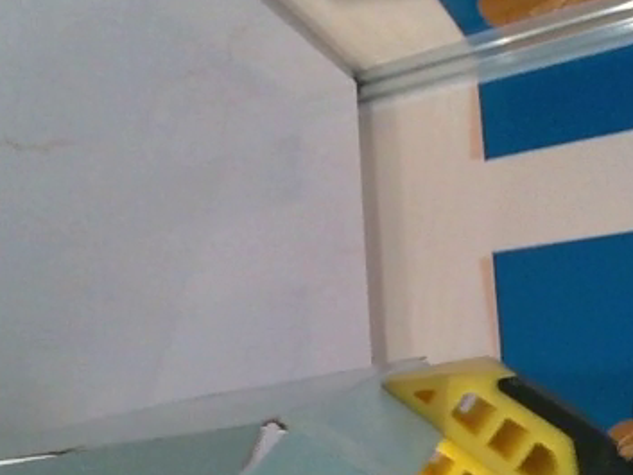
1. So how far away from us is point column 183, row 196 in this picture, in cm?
54.3 cm
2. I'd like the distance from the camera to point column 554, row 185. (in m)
0.781 m
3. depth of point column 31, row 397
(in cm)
39.4 cm
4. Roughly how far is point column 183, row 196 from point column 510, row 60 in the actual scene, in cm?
46.8 cm
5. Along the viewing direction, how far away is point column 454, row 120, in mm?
861 mm
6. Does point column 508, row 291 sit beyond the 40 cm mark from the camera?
Yep
